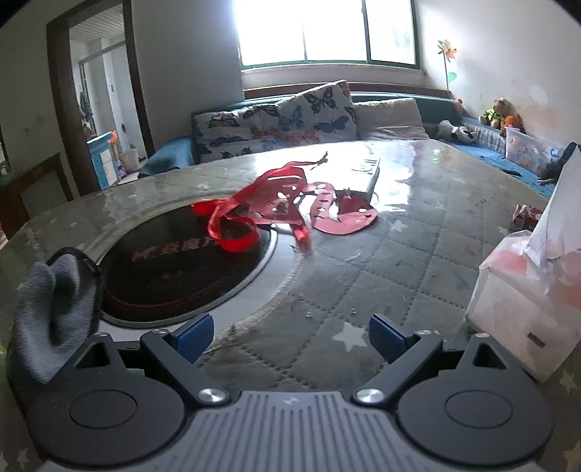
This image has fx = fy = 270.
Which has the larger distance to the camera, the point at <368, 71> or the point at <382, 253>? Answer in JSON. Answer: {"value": "point at <368, 71>"}
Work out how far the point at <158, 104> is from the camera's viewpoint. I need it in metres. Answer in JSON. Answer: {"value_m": 1.488}
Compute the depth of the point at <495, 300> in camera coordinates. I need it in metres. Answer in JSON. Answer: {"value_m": 0.125}
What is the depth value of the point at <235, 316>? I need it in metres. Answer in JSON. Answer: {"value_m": 0.186}
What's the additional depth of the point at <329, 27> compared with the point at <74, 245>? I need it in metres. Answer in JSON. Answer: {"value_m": 1.585}
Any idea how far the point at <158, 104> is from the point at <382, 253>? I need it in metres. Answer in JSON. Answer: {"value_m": 1.895}
